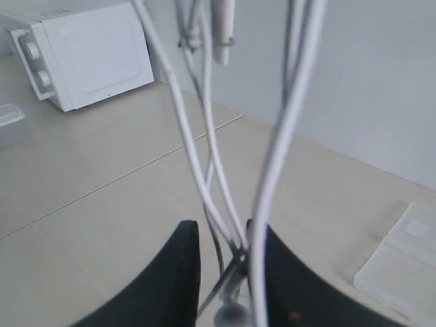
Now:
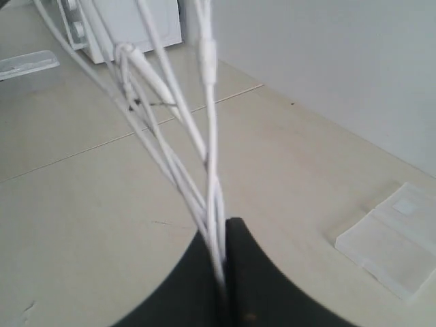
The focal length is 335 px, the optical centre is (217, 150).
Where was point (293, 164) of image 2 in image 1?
[290, 196]
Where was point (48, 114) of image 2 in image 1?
[16, 171]
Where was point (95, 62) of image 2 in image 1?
[64, 110]
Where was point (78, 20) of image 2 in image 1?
[43, 69]
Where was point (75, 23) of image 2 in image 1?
[40, 72]
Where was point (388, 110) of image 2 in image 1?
[379, 128]
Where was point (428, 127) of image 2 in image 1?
[424, 141]
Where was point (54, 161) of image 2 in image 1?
[25, 224]
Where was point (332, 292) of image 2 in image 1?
out of view
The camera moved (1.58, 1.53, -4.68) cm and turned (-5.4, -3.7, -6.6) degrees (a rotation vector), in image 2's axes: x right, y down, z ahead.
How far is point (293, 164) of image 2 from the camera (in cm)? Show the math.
Match in image 1: (290, 196)
Lens distortion: small
Corrected for the turn = (290, 196) rotated by (5.4, 3.7, 6.6) degrees = (308, 174)
Parallax in x = 308 - 293 = 15 px
Pixels from centre = 308 - 217 = 91 px
Depth = (focal length * move right - pixels from centre * move ahead) / parallax = (335 * 1.58 - 91 * (-4.68)) / 15 = (529.3 - (-425.88)) / 15 = 955.18 / 15 = 63.7 cm
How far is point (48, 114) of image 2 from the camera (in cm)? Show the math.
Match in image 1: (16, 171)
Lens distortion: small
Corrected for the turn = (16, 171) rotated by (5.4, 3.7, 6.6) degrees = (45, 118)
Parallax in y = 118 - 114 = 4 px, too small to triangulate
Depth: about 81.7 cm
